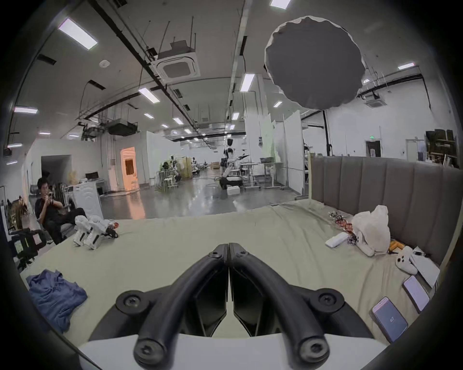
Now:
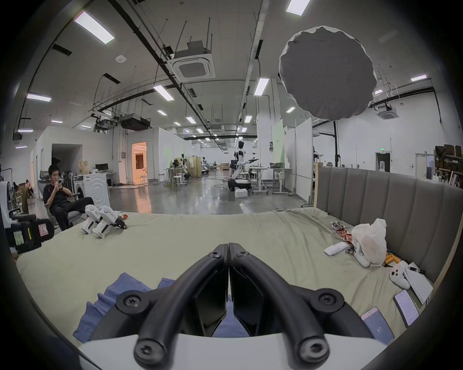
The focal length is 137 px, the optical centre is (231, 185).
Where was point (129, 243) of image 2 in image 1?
[122, 252]
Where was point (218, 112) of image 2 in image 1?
[205, 111]
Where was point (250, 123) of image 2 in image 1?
[237, 120]
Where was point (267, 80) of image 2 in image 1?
[252, 76]
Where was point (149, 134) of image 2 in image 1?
[137, 138]
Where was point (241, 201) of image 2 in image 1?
[234, 199]
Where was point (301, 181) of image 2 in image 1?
[292, 173]
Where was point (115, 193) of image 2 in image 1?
[107, 201]
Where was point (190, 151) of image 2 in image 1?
[179, 153]
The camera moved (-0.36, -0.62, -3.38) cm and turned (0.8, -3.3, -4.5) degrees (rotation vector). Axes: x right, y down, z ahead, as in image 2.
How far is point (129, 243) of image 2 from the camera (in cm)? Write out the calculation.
In image 1: (122, 252)
Lens distortion: too large to triangulate
Depth ≈ 54.0 cm
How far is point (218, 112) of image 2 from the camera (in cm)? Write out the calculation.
In image 1: (205, 111)
Lens distortion: too large to triangulate
Depth ≈ 727.6 cm
